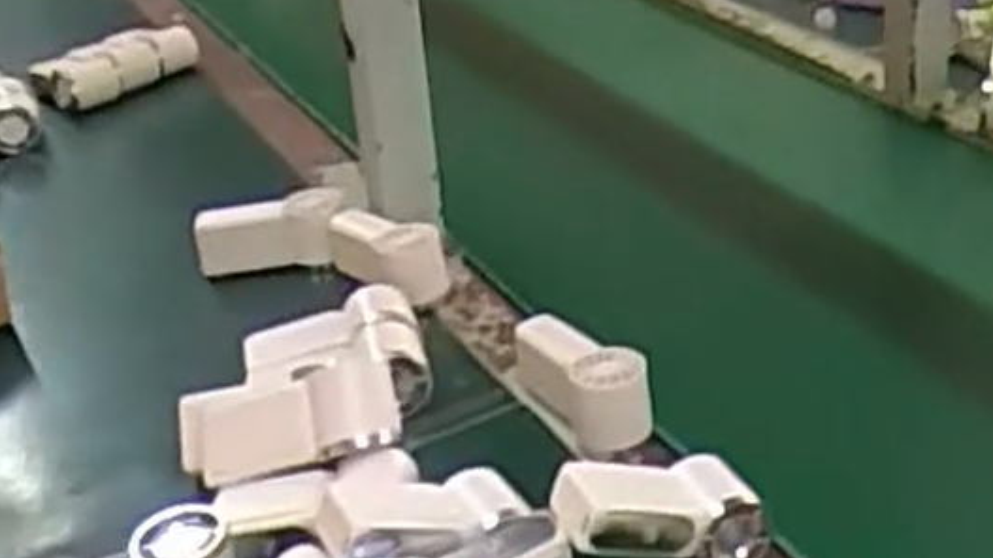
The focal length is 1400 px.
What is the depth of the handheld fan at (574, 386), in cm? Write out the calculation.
Opposite edges: (517, 325), (648, 439)
Actual span ≈ 9.1 cm
Apparent span = √((648 - 517)² + (439 - 325)²) = 174 px
Distance = focal length · actual span / apparent span = 1400 · 9.1 / 174 = 73.2 cm
